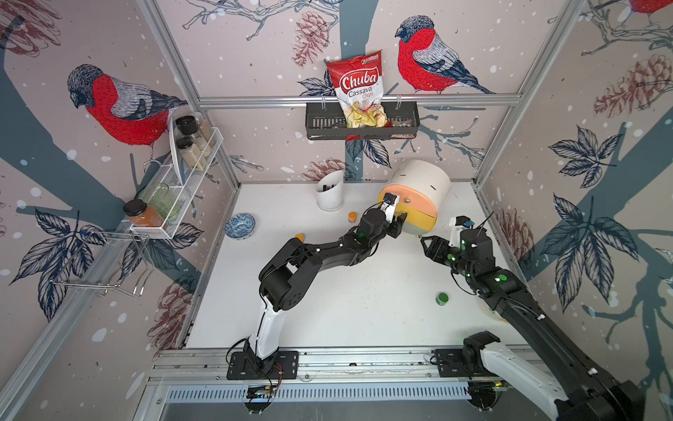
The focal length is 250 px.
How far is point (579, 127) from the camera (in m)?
0.732
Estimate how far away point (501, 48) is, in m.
0.841
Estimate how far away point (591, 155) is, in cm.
69.8
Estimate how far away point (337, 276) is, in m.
0.925
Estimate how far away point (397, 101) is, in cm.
92.1
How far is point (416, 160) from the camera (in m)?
0.991
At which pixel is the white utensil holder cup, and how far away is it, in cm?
(330, 189), 99.5 cm
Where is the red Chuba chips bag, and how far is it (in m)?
(357, 81), 0.806 m
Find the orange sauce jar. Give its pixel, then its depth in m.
(142, 215), 0.605 m
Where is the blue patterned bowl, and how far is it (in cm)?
(240, 226), 104.6 cm
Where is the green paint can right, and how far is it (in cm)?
(442, 299), 84.2 cm
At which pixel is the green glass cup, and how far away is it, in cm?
(162, 202), 66.1 cm
